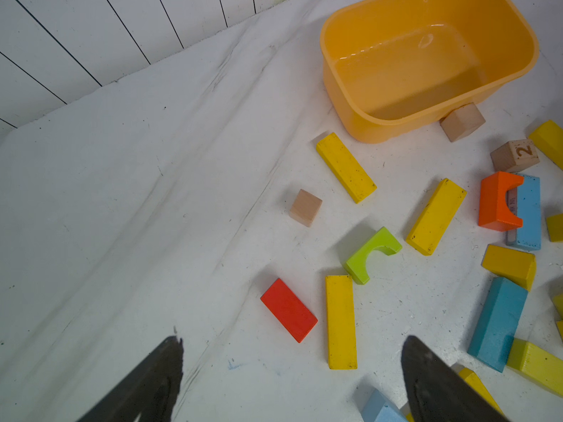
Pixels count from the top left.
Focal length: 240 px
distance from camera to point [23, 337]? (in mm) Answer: 282 millimeters
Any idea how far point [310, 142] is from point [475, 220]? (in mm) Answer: 229 millimeters
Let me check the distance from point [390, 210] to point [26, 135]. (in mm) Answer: 506 millimeters
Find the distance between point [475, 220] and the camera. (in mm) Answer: 299 millimeters
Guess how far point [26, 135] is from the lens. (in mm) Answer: 342 millimeters
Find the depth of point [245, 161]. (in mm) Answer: 324 millimeters
